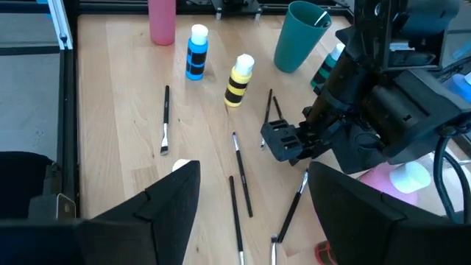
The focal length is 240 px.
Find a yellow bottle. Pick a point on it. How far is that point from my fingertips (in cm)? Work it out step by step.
Where the fingertips would meet: at (257, 171), depth ≈ 10.9 cm
Yellow bottle: at (241, 73), depth ≈ 37.4 cm
Ahead = object depth - fingertip depth = 37.4 - 10.9 = 26.5 cm
Right of the fingertips ≈ 0.0 cm
Down from the fingertips ≈ -10.8 cm
Straight-line distance = √(ahead² + right² + down²) = √(26.5² + 0.0² + (-10.8)²) = 28.6 cm
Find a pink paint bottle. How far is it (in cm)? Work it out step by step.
Pixel: (165, 35)
Opposite edges: (150, 22), (174, 22)
Size in the image = 174 - 150 = 24 px
Actual size ≈ 4.5 cm
Distance from the camera = focal length · actual size / size in the image = 240 · 4.5 / 24 = 45.0 cm
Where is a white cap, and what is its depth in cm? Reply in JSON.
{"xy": [409, 177], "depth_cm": 23.1}
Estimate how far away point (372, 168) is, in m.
0.270
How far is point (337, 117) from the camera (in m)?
0.283
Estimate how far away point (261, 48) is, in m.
0.552
